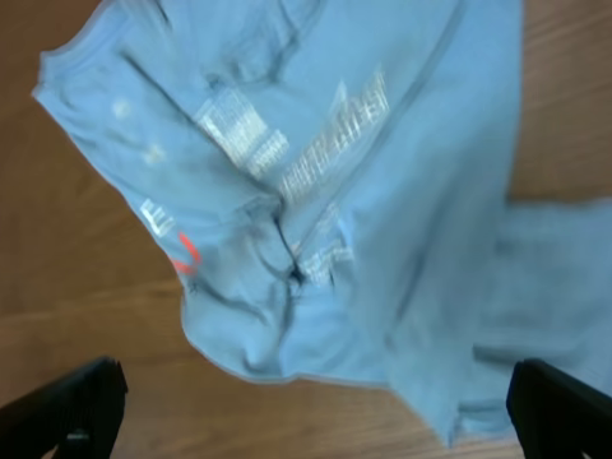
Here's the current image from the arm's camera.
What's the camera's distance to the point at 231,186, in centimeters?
It's about 36.4 centimeters away.
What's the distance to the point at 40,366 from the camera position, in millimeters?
Maybe 496 millimeters.
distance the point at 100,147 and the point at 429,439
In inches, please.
I get 15.7 inches.
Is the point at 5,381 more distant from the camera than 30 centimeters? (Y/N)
Y
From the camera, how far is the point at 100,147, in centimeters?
40.1 centimeters, roughly.
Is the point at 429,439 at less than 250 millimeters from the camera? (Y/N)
N
